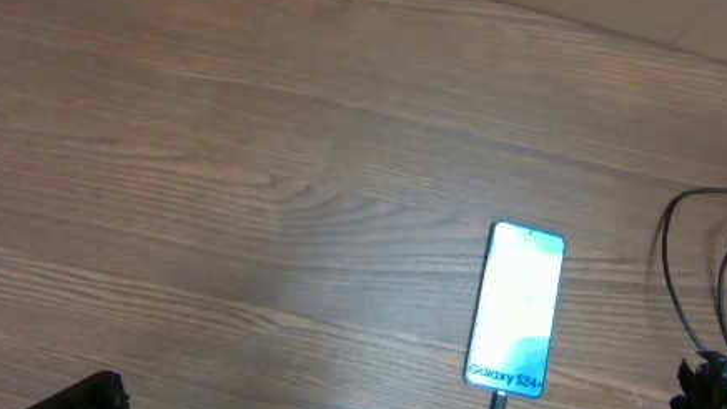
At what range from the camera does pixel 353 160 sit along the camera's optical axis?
21.03 inches

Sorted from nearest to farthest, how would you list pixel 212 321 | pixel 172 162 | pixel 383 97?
pixel 212 321
pixel 172 162
pixel 383 97

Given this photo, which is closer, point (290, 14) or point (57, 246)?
point (57, 246)

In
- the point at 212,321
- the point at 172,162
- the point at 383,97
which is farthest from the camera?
the point at 383,97

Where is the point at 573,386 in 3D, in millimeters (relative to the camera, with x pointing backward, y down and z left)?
(-501, 173, -199)

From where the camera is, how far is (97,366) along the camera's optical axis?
468mm

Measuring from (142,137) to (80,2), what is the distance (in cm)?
15.6

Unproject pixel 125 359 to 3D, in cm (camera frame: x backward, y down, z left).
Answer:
(-47.1, 13.3, 20.3)

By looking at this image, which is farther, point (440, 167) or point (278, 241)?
point (440, 167)

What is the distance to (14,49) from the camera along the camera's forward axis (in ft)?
1.737

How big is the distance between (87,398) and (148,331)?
1.409ft

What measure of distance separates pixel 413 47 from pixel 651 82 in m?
0.272

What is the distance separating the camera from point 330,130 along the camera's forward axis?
0.540 metres

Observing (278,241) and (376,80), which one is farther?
(376,80)

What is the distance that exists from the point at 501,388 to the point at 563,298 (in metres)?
0.108

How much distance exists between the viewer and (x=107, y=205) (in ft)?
1.646

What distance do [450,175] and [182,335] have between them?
291mm

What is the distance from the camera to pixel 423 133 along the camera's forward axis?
0.548 metres

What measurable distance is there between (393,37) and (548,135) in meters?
0.193

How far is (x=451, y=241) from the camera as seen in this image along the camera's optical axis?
52.4 cm

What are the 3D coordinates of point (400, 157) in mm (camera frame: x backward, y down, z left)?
(-540, -47, -37)

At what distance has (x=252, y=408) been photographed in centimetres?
47.1

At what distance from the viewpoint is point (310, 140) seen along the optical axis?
535mm
